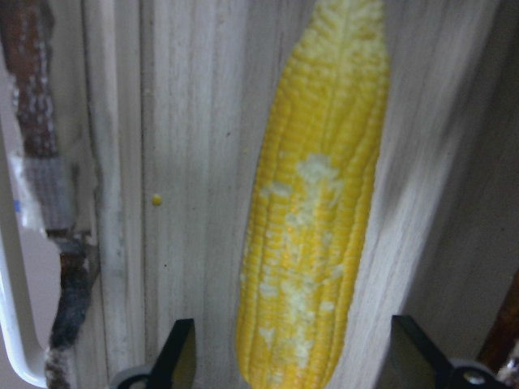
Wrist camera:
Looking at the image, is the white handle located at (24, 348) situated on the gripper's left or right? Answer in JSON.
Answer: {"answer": "left"}
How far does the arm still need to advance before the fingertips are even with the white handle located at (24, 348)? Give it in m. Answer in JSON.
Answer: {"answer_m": 0.006}
